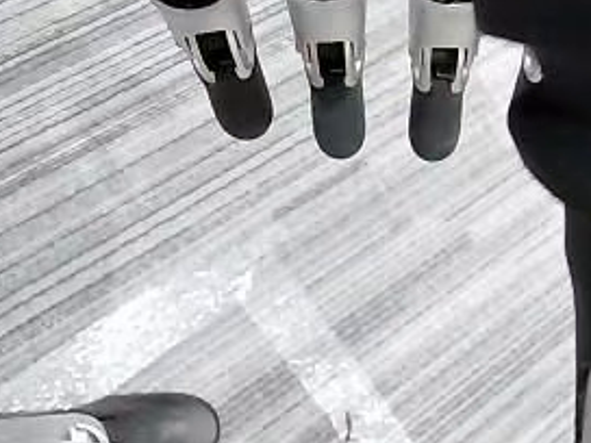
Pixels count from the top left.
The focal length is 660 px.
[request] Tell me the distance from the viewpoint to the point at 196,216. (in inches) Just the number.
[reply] 22.7
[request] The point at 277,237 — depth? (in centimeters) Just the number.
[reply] 58.1
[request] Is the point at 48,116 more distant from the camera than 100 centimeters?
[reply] Nope
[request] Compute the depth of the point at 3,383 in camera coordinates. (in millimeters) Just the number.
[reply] 532
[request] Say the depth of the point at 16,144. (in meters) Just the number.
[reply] 0.571
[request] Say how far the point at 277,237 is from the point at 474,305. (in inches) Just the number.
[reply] 7.6
